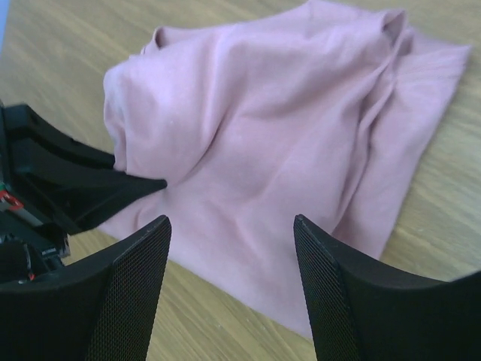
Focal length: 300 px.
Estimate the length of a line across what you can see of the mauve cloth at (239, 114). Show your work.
Actual size ≈ 23.6 cm
Opposite edges: (130, 57), (403, 199)
Size in pixels = √((403 − 130)² + (199 − 57)²) = 308 px
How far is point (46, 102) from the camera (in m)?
0.399
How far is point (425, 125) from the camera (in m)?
0.174
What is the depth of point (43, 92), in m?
0.402
